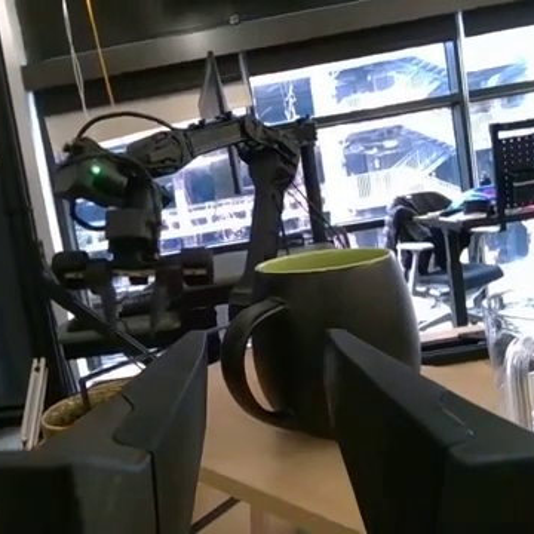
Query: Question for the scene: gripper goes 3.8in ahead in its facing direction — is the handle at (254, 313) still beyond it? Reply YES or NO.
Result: YES
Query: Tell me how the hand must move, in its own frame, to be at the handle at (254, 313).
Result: 0.2in to the right / 2.4in down / 5.6in forward
